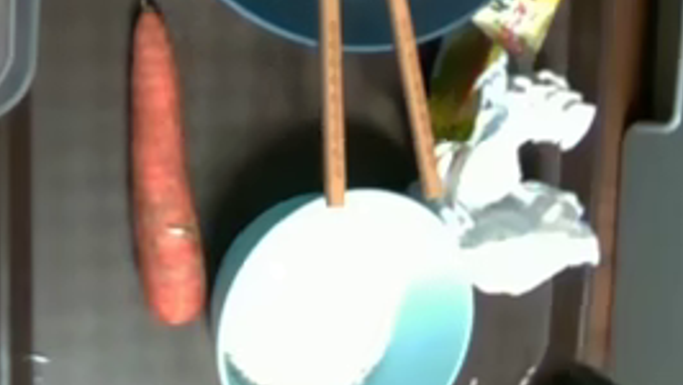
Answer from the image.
What's the depth of the bowl near (347, 329) in this frame?
Relative to the camera, the bowl near (347, 329) sits at a depth of 40.7 centimeters.
The surface at (466, 121) is how far from the camera?
The depth at the surface at (466, 121) is 36.2 centimeters.
Along the viewing direction, how far away is the surface at (80, 355)?
From where the picture was taken, the surface at (80, 355) is about 35.8 centimeters away.
Please report the distance between the lens and the surface at (478, 62).
The distance from the camera to the surface at (478, 62) is 36.5 centimeters.
What distance separates the bowl near (347, 329) from the surface at (98, 257)?
The Euclidean distance from the bowl near (347, 329) to the surface at (98, 257) measures 12.4 centimeters.
Work out how far the surface at (222, 245) is from the surface at (478, 62).
Straight-line distance, the surface at (222, 245) to the surface at (478, 62): 13.9 centimeters.
i need the depth for the surface at (209, 111)
Measured from the camera, the surface at (209, 111) is 36.3 centimeters away.
